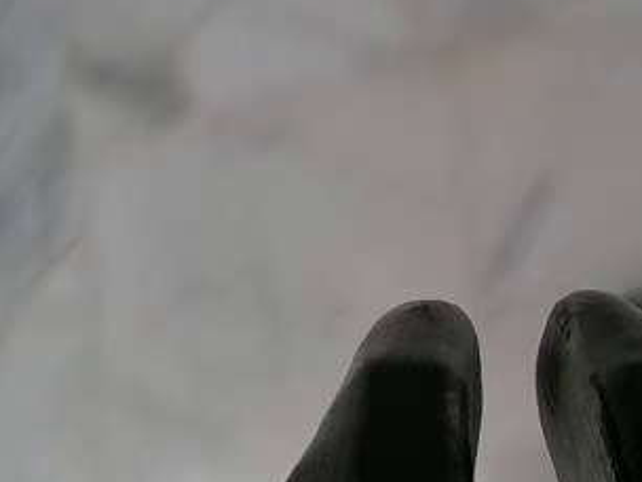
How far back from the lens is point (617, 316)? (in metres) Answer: 0.086 m.
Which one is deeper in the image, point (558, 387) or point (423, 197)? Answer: Point (423, 197).
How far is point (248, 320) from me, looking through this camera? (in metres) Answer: 0.721 m.
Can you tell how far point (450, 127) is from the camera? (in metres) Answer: 0.688 m.
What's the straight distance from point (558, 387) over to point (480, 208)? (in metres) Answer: 0.603 m.
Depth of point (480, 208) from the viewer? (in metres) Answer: 0.676 m.
